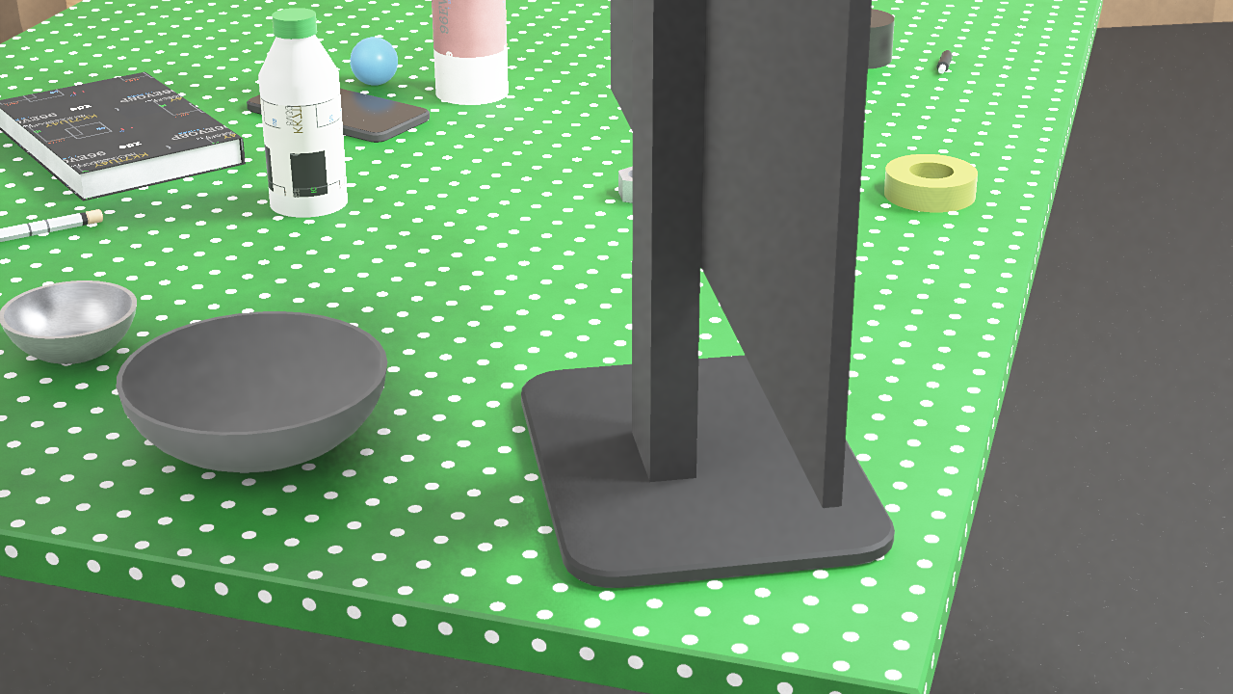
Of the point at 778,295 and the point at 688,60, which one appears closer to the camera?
the point at 778,295

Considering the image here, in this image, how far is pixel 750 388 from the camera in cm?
110.4

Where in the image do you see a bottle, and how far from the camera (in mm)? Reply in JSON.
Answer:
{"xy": [301, 120], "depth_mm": 1324}

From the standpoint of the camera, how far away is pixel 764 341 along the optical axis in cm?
83.9

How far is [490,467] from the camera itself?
1045 mm

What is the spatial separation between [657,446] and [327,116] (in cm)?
45.1

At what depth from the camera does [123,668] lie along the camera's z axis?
2449 mm

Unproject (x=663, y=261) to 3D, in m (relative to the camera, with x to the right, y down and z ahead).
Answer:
(0.023, -0.042, 0.955)

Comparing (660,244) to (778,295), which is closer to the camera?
(778,295)

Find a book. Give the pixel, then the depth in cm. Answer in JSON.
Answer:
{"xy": [118, 135], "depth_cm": 144.2}

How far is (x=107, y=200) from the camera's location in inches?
54.50

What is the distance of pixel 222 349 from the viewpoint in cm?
111.1

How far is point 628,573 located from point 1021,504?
1959 millimetres

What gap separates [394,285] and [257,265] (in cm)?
10.0

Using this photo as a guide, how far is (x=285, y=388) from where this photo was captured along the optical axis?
1.108m

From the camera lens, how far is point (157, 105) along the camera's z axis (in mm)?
1502

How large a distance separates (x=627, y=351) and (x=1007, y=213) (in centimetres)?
34.6

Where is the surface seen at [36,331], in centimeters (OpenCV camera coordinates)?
(-35.6, -1.0, 117.6)

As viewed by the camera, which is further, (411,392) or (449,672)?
(449,672)
